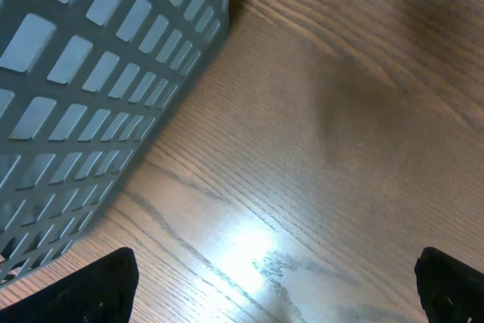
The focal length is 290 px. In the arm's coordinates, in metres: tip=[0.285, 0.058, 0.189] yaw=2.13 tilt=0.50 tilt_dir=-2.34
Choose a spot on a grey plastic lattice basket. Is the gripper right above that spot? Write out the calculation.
Grey plastic lattice basket: at (95, 62)
Spot straight below the gripper: (298, 201)
Gap right in the image ≈ -0.106 m
Gap up in the image ≈ 0.090 m
Image right, in the arm's axes = (cos(yaw), sin(yaw)) = (cos(2.13), sin(2.13)) = (-0.531, 0.848)
Image up, in the arm's axes = (-sin(yaw), cos(yaw)) = (-0.848, -0.531)
Move = gap right × image right + gap up × image up = -0.106 × (-0.531, 0.848) + 0.090 × (-0.848, -0.531) = (-0.020, -0.138) m
Goal = tip + move = (0.285, 0.058) + (-0.020, -0.138) = (0.265, -0.080) m
Length of the move = √((-0.020)² + (-0.138)²) = 0.139 m
Lined up (within 0.02 m)? 0.139 ≥ 0.02, so no
